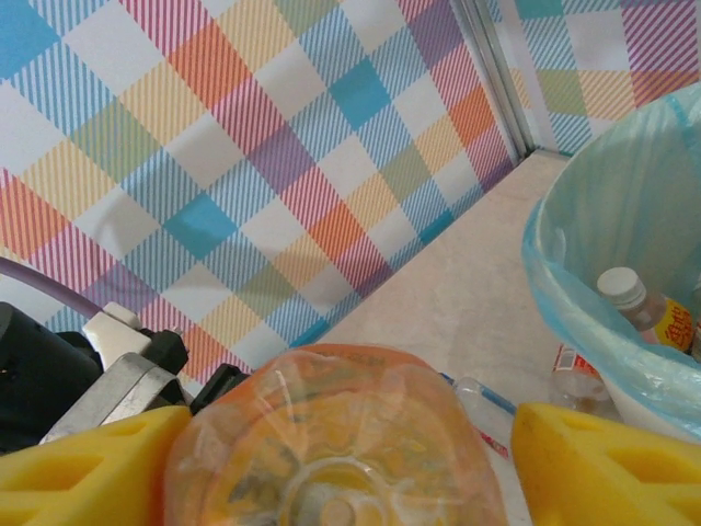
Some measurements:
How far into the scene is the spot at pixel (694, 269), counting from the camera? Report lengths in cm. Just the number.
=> 38.2
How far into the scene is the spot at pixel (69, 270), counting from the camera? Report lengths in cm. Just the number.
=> 65.9
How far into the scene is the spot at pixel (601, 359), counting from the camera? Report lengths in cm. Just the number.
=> 24.3
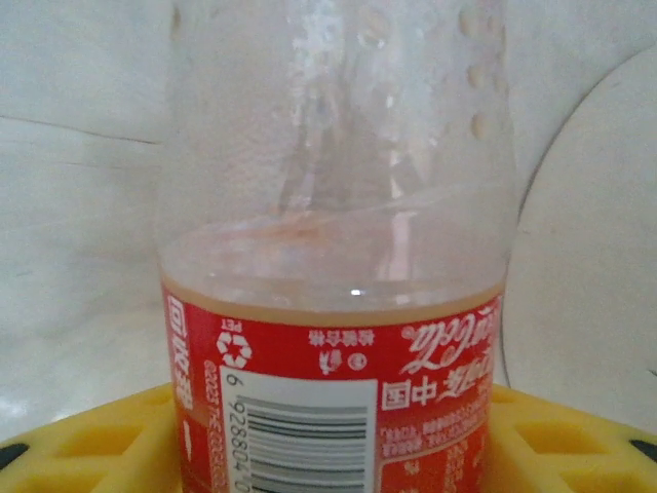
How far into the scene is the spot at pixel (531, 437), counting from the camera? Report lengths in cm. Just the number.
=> 6.9
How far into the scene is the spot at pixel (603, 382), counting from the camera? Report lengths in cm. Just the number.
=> 12.8
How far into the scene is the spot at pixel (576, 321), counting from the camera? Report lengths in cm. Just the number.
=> 13.4
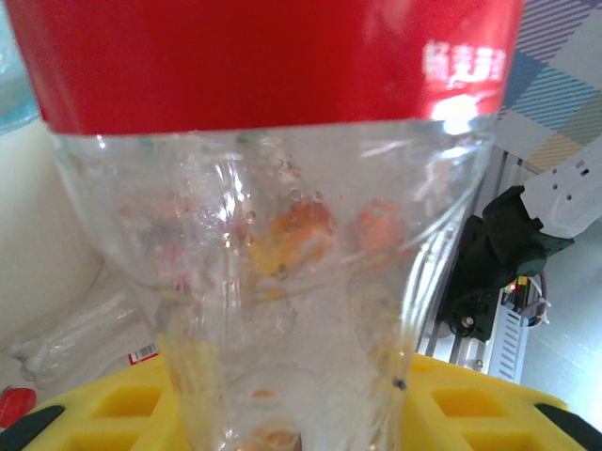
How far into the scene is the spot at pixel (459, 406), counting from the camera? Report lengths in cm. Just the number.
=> 6.8
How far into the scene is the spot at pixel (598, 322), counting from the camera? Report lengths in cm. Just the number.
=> 52.4
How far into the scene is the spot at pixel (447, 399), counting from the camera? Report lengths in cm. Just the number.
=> 6.9
